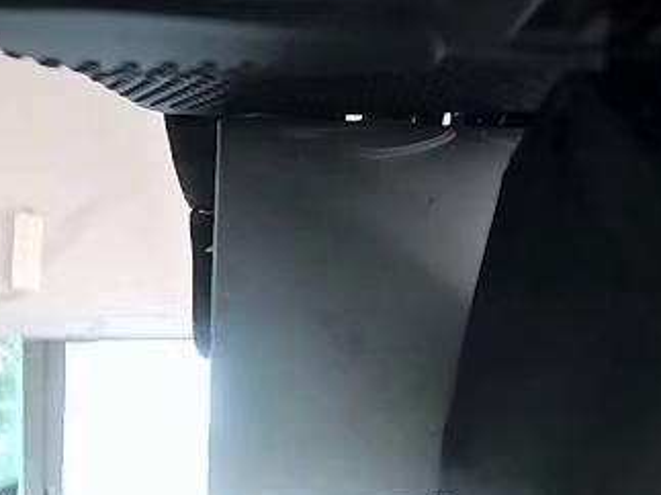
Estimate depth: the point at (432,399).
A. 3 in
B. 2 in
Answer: A. 3 in
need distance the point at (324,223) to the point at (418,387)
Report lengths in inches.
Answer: 1 in
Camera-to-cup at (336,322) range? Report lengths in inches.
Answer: 3 in
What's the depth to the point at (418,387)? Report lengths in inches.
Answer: 3 in
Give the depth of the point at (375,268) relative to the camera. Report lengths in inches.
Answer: 3 in
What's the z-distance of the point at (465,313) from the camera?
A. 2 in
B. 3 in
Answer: B. 3 in
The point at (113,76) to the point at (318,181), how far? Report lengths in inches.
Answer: 1 in
